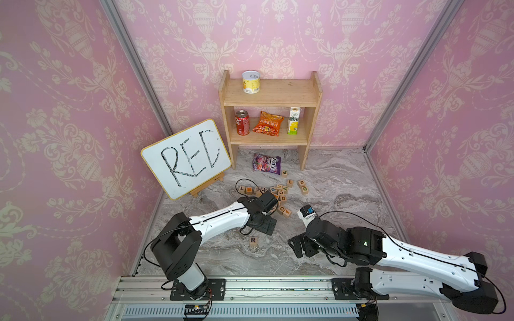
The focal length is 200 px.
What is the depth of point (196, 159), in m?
0.953
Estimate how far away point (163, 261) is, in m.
0.448
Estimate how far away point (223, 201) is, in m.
0.995
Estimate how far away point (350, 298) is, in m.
0.730
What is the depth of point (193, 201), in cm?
99.8
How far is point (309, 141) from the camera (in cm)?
94.1
